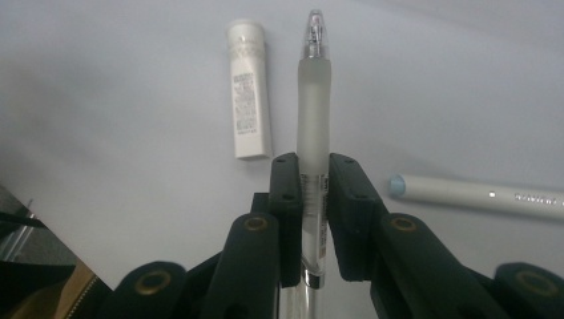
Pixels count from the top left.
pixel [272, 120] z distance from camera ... 19.6 cm
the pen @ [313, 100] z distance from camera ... 8.0 cm
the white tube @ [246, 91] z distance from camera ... 18.0 cm
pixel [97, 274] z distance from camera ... 20.9 cm
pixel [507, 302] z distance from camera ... 5.1 cm
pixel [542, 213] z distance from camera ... 14.4 cm
